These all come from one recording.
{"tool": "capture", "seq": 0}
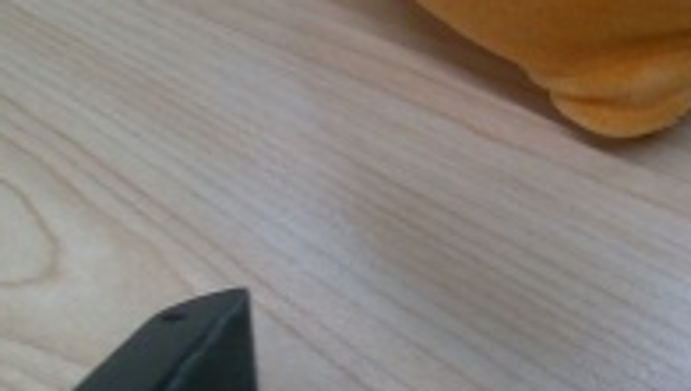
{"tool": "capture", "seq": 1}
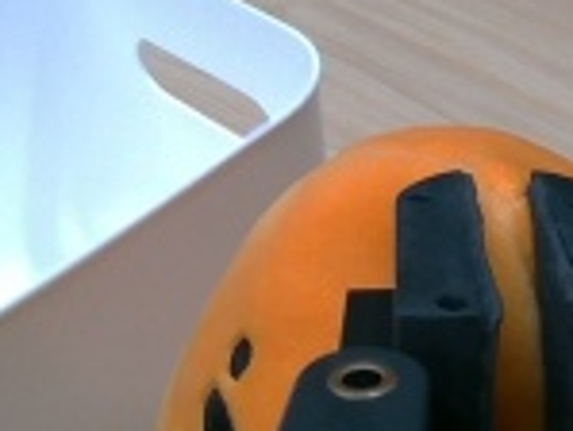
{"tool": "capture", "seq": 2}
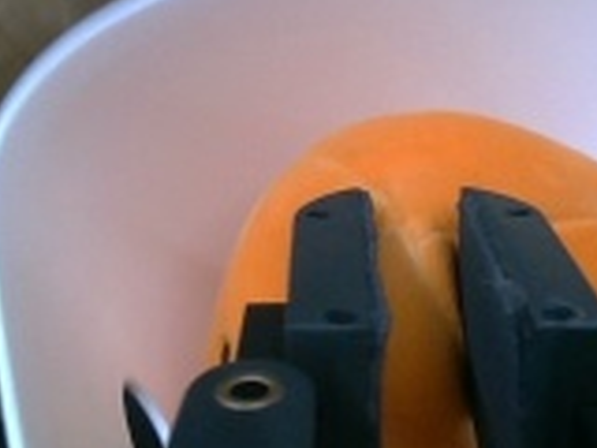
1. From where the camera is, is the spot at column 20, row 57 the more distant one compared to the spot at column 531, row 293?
Yes
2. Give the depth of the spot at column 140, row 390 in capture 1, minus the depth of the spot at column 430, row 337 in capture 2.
146 mm
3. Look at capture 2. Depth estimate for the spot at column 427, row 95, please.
203 mm
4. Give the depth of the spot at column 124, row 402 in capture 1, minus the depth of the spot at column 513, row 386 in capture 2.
165 mm
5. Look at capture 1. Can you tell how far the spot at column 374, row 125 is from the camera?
465 mm
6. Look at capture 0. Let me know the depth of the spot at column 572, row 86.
117 mm
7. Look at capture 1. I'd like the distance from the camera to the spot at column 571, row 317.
76 mm
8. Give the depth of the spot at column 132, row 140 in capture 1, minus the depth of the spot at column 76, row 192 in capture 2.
217 mm
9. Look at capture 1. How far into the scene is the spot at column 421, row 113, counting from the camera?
467 mm
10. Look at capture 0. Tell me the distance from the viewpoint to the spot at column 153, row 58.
155 mm
